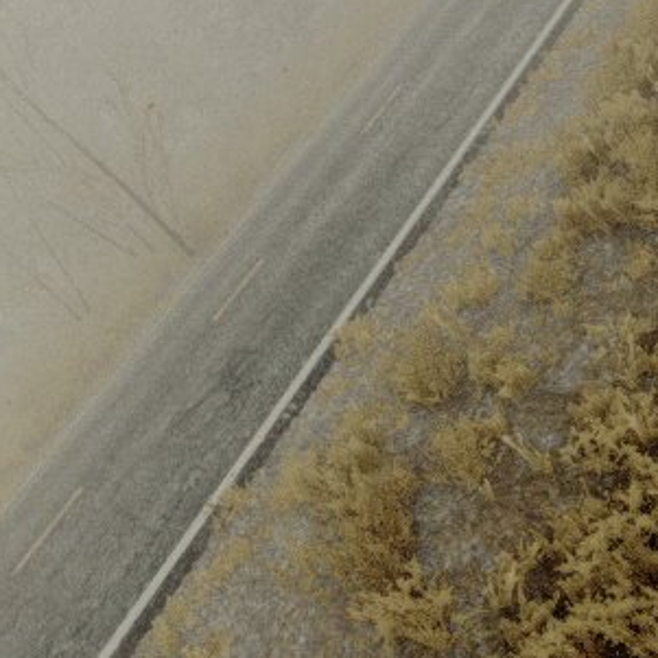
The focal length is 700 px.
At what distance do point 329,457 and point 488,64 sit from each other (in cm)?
816

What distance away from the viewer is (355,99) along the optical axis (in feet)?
56.0

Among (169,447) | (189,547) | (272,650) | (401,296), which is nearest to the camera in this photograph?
(272,650)

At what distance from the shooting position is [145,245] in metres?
24.2

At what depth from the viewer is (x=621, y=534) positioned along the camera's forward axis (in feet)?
12.7

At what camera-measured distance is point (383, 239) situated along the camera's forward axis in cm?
949

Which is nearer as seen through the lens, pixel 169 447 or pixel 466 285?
pixel 466 285

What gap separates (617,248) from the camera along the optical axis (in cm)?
640

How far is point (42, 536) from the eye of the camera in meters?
9.50

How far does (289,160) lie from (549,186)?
36.3ft

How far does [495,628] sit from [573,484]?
1091mm

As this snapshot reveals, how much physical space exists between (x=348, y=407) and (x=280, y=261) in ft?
17.0

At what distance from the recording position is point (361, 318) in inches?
332

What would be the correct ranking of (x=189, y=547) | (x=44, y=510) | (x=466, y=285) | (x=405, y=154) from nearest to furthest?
(x=189, y=547), (x=466, y=285), (x=44, y=510), (x=405, y=154)

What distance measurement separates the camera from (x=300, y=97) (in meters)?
23.8

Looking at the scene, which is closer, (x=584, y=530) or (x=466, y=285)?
(x=584, y=530)

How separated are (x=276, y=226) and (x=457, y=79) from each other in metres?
3.88

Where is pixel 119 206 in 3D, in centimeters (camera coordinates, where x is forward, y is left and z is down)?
(2095, 653, -377)

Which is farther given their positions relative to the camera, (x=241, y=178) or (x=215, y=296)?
(x=241, y=178)

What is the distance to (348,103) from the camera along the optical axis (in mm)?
17289

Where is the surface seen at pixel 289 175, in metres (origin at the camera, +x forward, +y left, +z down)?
(16.01, 0.99, -3.42)

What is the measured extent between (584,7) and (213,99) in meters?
23.0

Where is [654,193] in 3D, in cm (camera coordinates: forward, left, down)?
(620, -251, -106)
